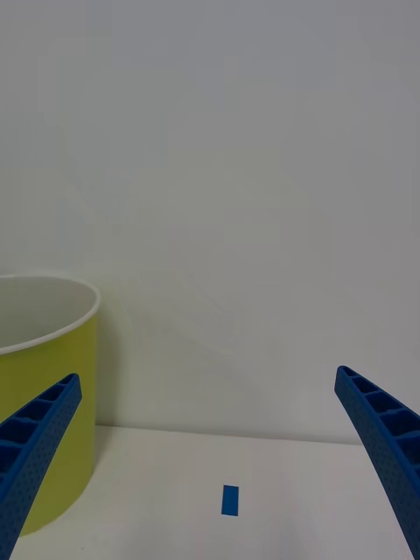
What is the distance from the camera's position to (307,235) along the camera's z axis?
408mm

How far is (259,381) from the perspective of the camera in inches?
18.81

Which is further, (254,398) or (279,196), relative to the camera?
(254,398)

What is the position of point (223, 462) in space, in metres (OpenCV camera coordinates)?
(0.023, 0.240, 0.455)

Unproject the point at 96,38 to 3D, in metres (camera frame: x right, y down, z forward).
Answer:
(-0.117, -0.261, 0.363)

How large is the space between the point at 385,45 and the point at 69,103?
1.118 feet

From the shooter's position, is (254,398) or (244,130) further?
(254,398)

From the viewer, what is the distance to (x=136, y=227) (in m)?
0.417

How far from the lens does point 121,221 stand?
41.6cm

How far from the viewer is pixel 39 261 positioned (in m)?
0.439

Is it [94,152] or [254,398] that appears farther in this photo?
[254,398]

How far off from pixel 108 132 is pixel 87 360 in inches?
9.99

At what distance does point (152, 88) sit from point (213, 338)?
1.004 feet

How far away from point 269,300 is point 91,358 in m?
0.222

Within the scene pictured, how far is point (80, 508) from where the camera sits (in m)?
0.385

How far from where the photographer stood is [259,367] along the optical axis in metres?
0.470

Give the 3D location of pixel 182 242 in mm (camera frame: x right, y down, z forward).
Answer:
(-29, -48, 419)

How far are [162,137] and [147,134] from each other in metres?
0.017

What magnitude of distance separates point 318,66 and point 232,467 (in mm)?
486

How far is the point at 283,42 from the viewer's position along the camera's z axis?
1.153 feet

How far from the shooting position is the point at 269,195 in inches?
15.61
